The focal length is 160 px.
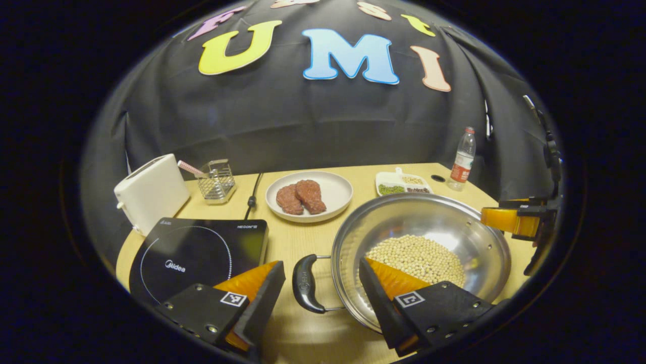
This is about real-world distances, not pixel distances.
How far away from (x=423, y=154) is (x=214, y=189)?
83.4 cm

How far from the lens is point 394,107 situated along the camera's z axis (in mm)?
515

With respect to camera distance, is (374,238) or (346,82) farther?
(346,82)

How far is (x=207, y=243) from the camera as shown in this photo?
0.620 ft

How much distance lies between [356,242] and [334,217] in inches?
5.04

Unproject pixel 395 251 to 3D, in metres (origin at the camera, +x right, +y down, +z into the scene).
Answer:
(0.115, 0.120, 0.221)

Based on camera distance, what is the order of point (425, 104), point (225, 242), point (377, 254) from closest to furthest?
point (225, 242)
point (377, 254)
point (425, 104)

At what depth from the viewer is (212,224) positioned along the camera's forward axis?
0.230m

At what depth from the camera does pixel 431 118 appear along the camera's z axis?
1.769ft

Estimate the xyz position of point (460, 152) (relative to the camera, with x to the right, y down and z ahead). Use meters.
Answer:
(0.432, -0.117, 0.364)

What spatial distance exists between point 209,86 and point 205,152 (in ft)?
0.967

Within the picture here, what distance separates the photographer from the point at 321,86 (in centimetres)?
45.7

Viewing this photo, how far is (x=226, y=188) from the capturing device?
415mm

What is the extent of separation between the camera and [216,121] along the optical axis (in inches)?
17.46

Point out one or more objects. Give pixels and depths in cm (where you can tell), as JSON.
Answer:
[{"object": "pot", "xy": [453, 227], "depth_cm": 22.0}, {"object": "cooktop", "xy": [201, 253], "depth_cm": 16.9}, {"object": "wire basket", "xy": [216, 181]}, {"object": "toaster", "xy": [151, 192]}]

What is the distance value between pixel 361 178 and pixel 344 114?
265 mm

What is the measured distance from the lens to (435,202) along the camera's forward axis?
245 mm

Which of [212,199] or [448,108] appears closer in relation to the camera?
[212,199]
